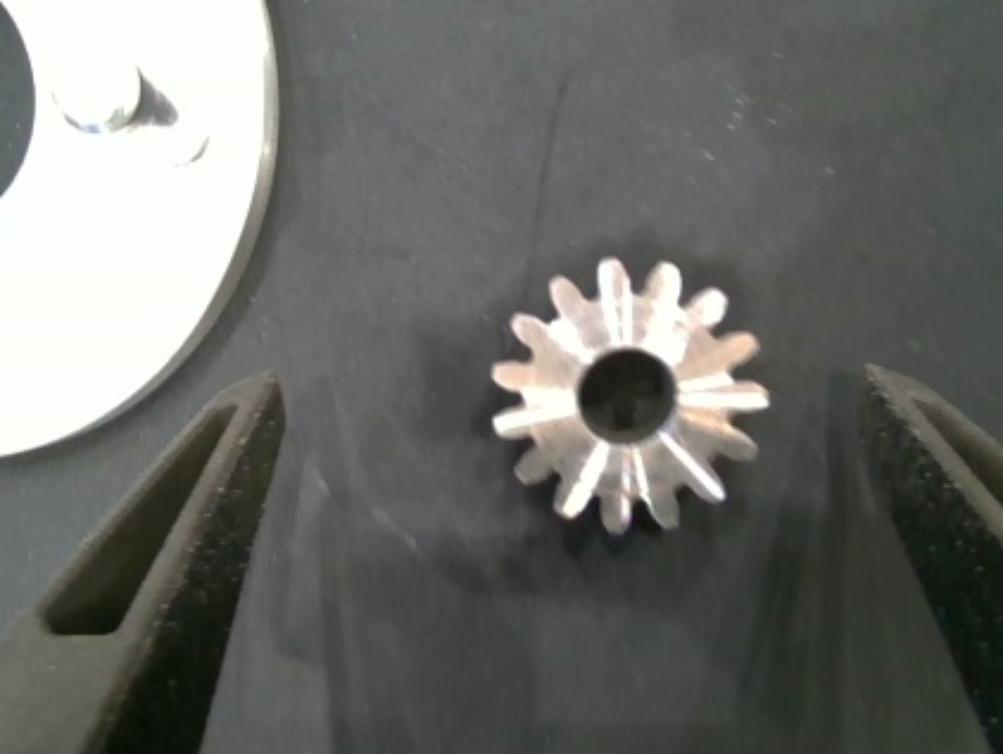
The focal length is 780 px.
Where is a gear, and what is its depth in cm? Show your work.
Position in the image: (633, 396)
Edges: (521, 396), (766, 396)
Size in the image = 766 - 521 = 245 px
True size ~ 3.8 cm
Depth = focal length * true size / size in the image = 780 * 3.8 / 245 = 12.1 cm
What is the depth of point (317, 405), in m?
0.15
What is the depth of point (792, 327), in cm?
13.7
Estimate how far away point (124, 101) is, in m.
0.12
